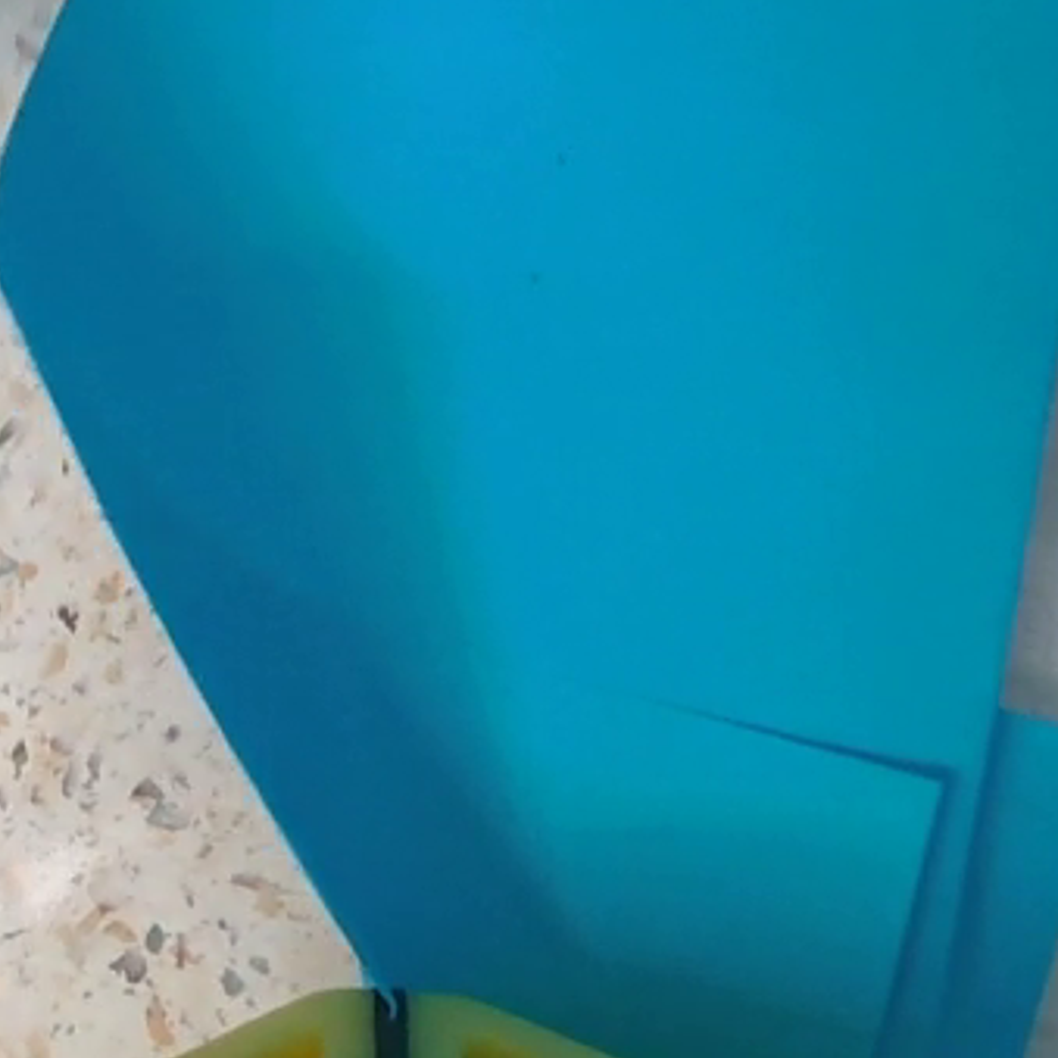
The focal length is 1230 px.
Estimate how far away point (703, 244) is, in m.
0.107
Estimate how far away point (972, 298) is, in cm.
9.9
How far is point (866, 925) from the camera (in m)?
0.092
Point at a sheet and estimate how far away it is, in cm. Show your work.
Location: (625, 410)
Edge pixels: (109, 515), (1022, 557)
Size in the image = √((1022 − 109)² + (557 − 515)²) = 914 px
True size ≈ 8.3 cm
Distance from the camera = focal length × true size / size in the image = 1230 × 8.3 / 914 = 11.2 cm
